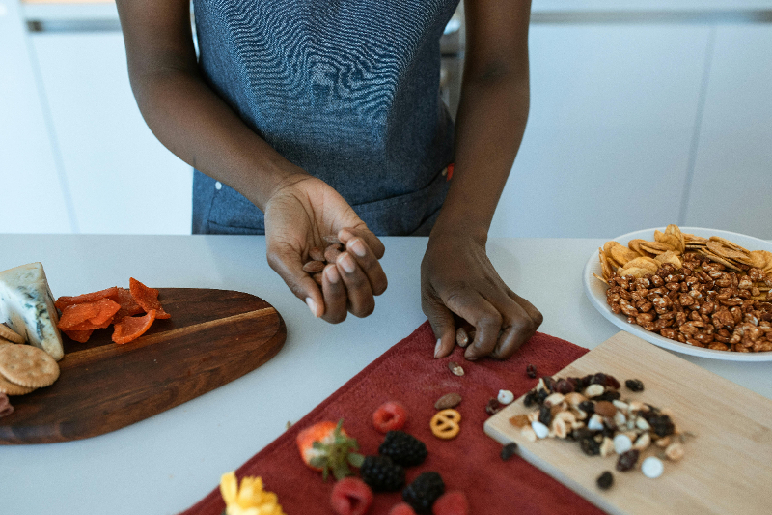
Which has the larger distance to the camera, the orange dried fruit slice at (87,298) or the blackberry at (403,448)? -> the orange dried fruit slice
Can you tell whether the strawberry at (328,449) is broader than 2 cm? -> yes
need width of the blackberry at (403,448) -> 2.3 cm
Is it the orange dried fruit slice at (87,298) or the blackberry at (403,448) that's larger? -> the orange dried fruit slice
